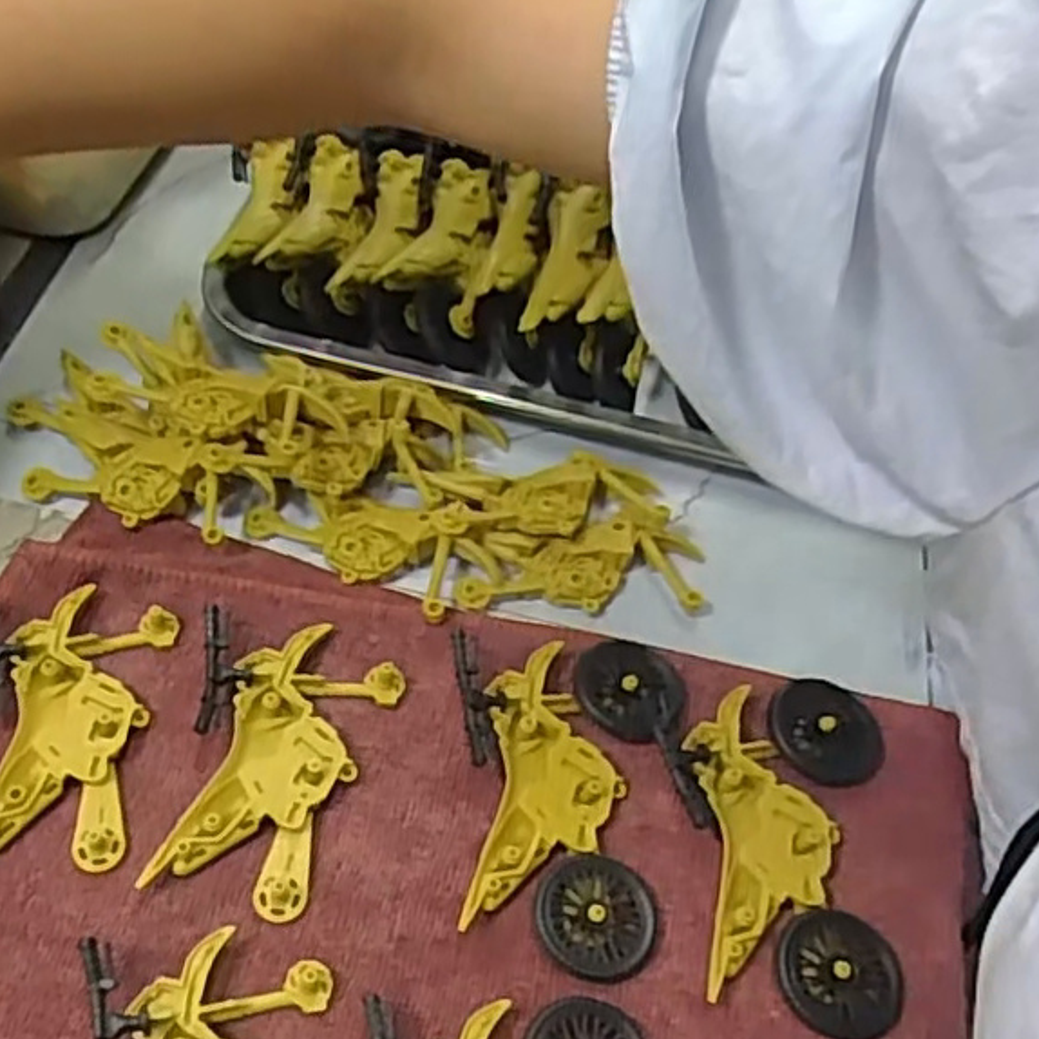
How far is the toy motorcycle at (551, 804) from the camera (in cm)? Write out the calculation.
Opposite edges: (560, 641), (460, 930)
Real span ≈ 10.0 cm
Apparent span = √((560 - 460)² + (930 - 641)²) = 306 px
Focal length ≈ 1030 px
Depth = focal length · real span / apparent span = 1030 · 10.0 / 306 = 33.7 cm
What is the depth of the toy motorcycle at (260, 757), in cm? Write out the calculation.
Opposite edges: (391, 661), (270, 924)
Real span ≈ 9.5 cm
Apparent span = √((391 - 270)² + (924 - 661)²) = 289 px
Depth = focal length · real span / apparent span = 1030 · 9.5 / 289 = 33.9 cm
